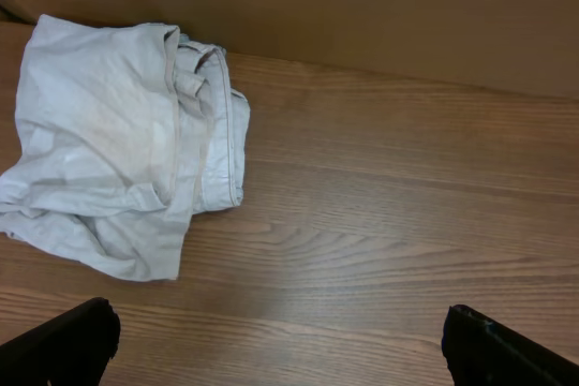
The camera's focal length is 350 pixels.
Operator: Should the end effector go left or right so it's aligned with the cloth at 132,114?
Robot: Left
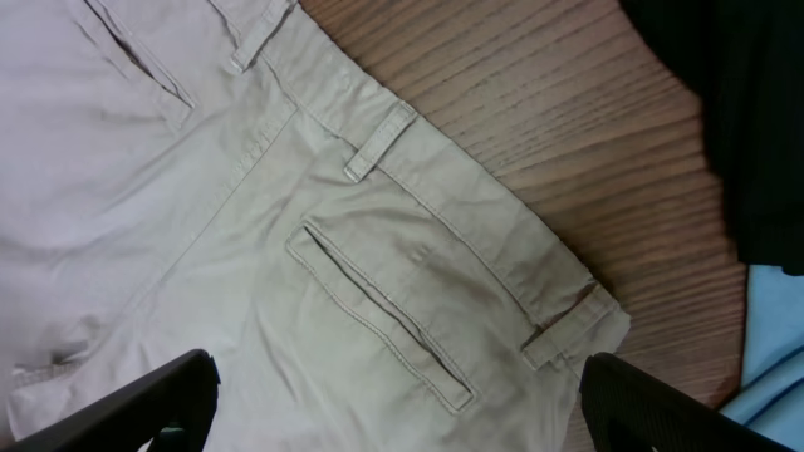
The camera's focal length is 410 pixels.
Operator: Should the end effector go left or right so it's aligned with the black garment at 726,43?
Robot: Right
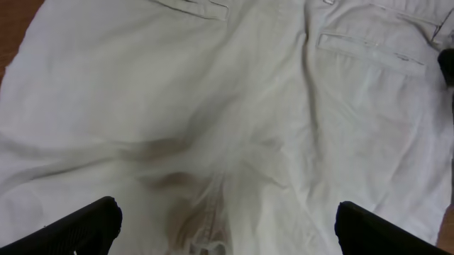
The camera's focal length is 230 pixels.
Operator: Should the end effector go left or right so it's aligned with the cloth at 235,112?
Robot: Right
